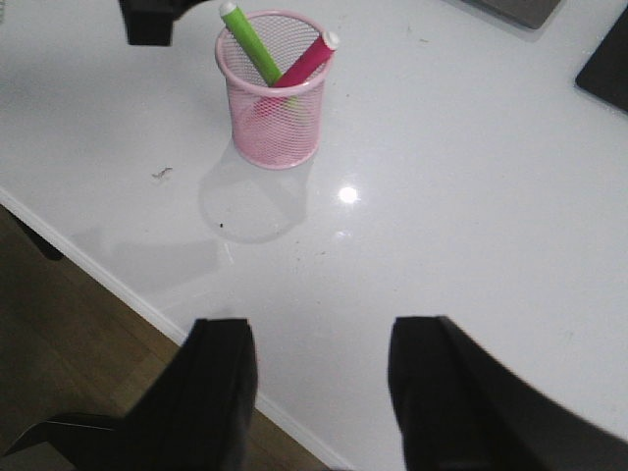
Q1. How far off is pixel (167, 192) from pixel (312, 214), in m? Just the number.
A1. 0.126

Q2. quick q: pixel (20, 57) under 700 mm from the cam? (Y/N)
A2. Y.

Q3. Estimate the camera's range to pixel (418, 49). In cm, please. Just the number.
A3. 51.7

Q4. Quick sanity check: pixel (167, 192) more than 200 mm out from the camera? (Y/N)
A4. Y.

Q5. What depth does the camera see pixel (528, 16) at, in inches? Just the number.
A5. 21.2

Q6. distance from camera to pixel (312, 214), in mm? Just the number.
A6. 414

